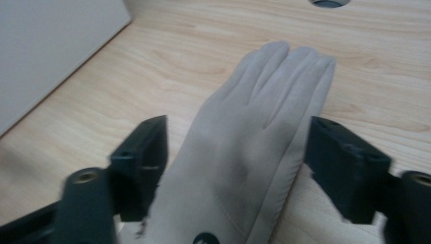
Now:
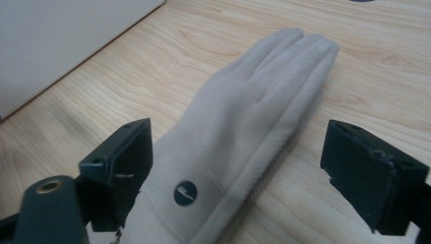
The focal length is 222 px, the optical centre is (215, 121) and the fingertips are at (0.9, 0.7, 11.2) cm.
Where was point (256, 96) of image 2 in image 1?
[261, 122]
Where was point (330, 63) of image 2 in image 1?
[330, 78]
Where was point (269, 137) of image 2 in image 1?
[283, 165]
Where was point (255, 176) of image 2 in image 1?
[276, 210]
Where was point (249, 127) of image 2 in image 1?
[260, 158]
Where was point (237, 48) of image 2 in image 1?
[220, 65]
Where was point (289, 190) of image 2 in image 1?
[308, 215]
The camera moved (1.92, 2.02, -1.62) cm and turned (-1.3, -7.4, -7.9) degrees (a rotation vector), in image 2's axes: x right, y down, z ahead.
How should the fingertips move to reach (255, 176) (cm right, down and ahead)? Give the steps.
Match in image 1: (276, 210)
Lens distortion: small
With the camera's turn undone = (276, 210) rotated by (1.3, 7.4, 7.9) degrees = (294, 218)
Shift in y = 218 - 176 = 42 px
Pixels from centre = 218 - 121 = 97 px
Depth = (focal length * move down - pixels from centre * move ahead) / shift = (222 * 2.02 - 97 * (-1.62)) / 42 = (448.44 - (-157.14)) / 42 = 605.58 / 42 = 14.4 cm
Right of the camera = (x - centre x) * depth / focal length = (255 - 215) * 14.4 / 222 = 2.6 cm
Down from the camera = (y - centre y) * depth / focal length = (176 - 121) * 14.4 / 222 = 3.6 cm
From the fingertips = (right, down, depth) - fingertips = (2.6, 3.6, 14.4) - (0.9, 0.7, 11.2) = (1.7, 2.9, 3.2) cm
Is that point where the fingertips would close? no
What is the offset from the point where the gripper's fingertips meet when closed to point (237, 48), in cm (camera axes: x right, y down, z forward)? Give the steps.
Match in image 1: (220, 65)
Lens distortion: small
With the camera's turn undone = (220, 65) rotated by (1.3, 7.4, 7.9) degrees = (257, 62)
Shift in x = 257 - 237 = 20 px
Pixels from centre = 257 - 215 = 42 px
Depth = (focal length * move right - pixels from centre * move ahead) / shift = (222 * 1.92 - 42 * (-1.62)) / 20 = (426.24 - (-68.04)) / 20 = 494.28 / 20 = 24.7 cm
Right of the camera = (x - centre x) * depth / focal length = (237 - 215) * 24.7 / 222 = 2.4 cm
Down from the camera = (y - centre y) * depth / focal length = (48 - 121) * 24.7 / 222 = -8.1 cm
From the fingertips = (right, down, depth) - fingertips = (2.4, -8.1, 24.7) - (0.9, 0.7, 11.2) = (1.5, -8.8, 13.5) cm
Is that point where the fingertips would close? no
